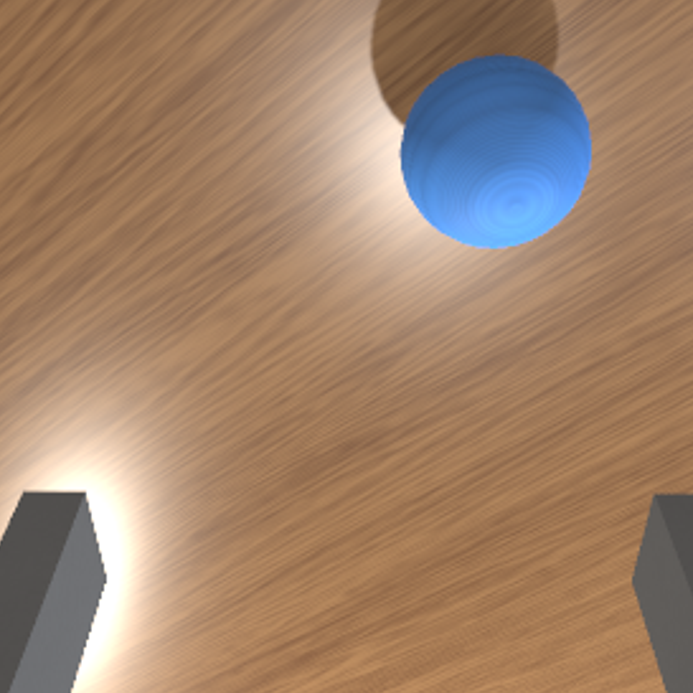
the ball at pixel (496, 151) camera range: 16 centimeters.
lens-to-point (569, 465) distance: 30 centimeters.
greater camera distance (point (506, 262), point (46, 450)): Point (46, 450).
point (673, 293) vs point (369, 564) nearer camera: Point (673, 293).
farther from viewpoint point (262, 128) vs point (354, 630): Point (354, 630).
